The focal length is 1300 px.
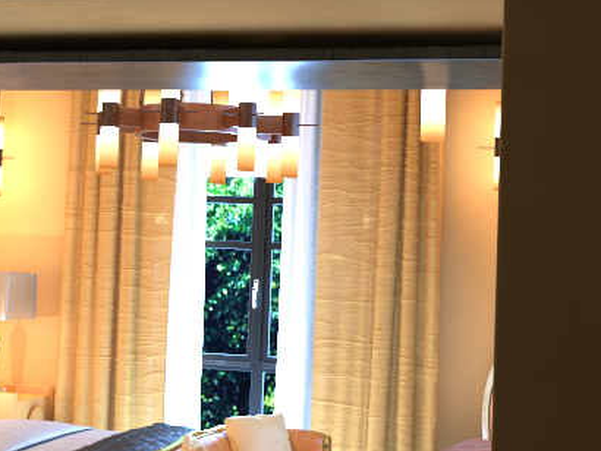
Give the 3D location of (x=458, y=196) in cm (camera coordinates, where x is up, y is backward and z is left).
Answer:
(18, -811, -96)

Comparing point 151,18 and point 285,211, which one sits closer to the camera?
point 151,18

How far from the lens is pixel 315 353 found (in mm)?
8094

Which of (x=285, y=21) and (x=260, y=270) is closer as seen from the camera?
(x=285, y=21)

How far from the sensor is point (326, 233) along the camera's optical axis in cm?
809

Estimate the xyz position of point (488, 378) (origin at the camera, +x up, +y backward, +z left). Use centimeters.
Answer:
(-91, -793, -111)

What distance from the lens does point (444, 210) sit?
320 inches

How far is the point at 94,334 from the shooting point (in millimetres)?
8279

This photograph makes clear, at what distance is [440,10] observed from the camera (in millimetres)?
3645

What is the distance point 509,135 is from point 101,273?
529 centimetres

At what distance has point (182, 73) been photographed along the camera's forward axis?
14.0 ft

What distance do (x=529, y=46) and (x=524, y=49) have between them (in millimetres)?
16

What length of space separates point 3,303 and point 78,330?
23.9 inches

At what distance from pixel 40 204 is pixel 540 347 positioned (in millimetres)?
5837

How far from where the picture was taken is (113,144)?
617 cm

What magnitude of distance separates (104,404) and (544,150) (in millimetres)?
5440

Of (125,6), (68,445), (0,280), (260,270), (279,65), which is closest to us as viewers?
(125,6)

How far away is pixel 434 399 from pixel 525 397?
466 cm

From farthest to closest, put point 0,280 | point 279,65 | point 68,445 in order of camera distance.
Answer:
point 0,280 > point 68,445 > point 279,65

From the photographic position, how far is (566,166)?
10.8ft

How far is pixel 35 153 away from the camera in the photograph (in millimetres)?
8632

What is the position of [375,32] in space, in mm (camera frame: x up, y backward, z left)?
(584, -3974, -225)

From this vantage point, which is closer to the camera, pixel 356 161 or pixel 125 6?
pixel 125 6
